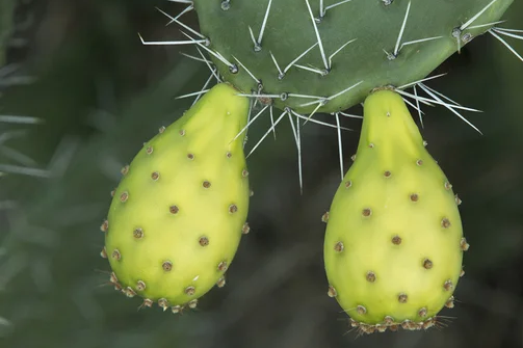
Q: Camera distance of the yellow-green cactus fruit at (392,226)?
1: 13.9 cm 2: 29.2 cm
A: 2
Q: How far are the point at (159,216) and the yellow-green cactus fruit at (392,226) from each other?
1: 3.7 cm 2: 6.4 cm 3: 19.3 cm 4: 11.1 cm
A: 2
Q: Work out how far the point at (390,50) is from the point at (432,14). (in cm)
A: 1.6 cm
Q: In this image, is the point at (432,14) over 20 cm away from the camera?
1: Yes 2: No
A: 1
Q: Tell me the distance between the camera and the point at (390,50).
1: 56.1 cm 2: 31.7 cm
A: 2
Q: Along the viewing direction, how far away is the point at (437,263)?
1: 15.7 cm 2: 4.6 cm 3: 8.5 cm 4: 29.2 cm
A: 4
